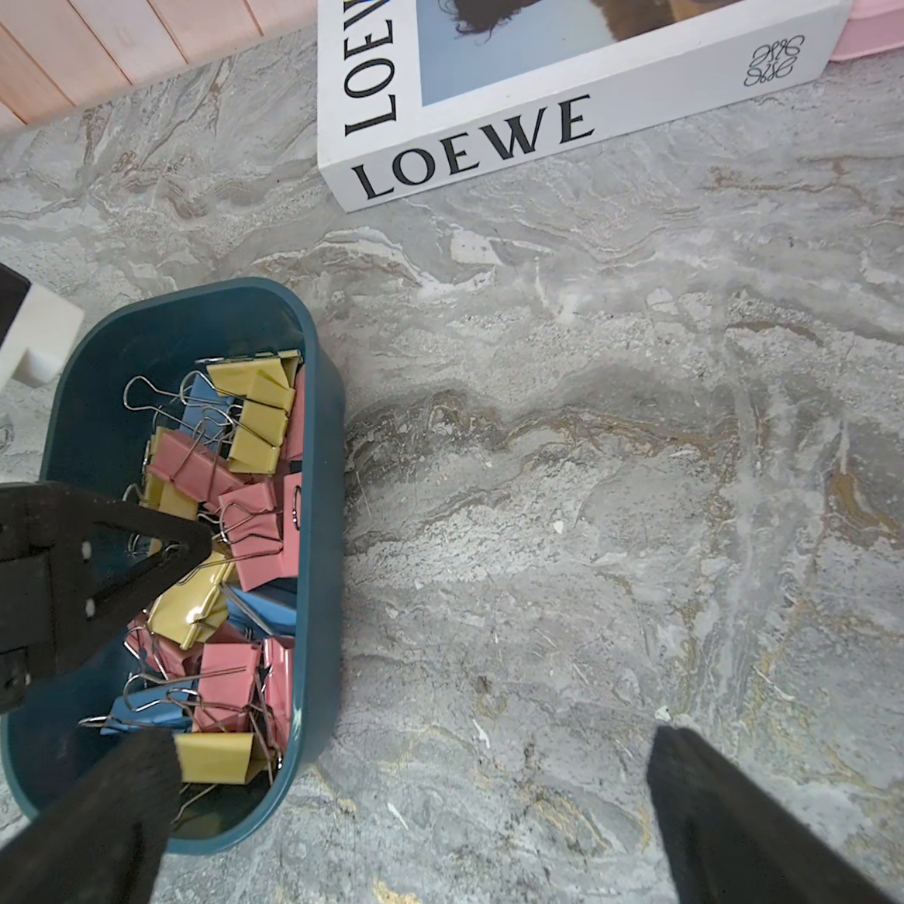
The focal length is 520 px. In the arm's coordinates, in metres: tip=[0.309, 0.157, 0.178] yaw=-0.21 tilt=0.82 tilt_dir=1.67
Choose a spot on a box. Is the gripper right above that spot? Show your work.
Box: at (460, 88)
Going straight down, the gripper lands at: (532, 683)
Error right in the image: about -0.016 m
Error up in the image: about 0.295 m
Image right, in the arm's axes = (cos(yaw), sin(yaw)) = (cos(-0.21), sin(-0.21)) = (0.978, -0.208)
Image up, in the arm's axes = (-sin(yaw), cos(yaw)) = (0.208, 0.978)
Move = error right * image right + error up * image up = -0.016 * (0.978, -0.208) + 0.295 * (0.208, 0.978) = (0.046, 0.292) m
Goal = tip + move = (0.309, 0.157) + (0.046, 0.292) = (0.355, 0.449) m
Distance to move = sqrt(0.046^2 + 0.292^2) = 0.296 m
Lined up (within 0.02 m)? 0.296 >= 0.02, so no
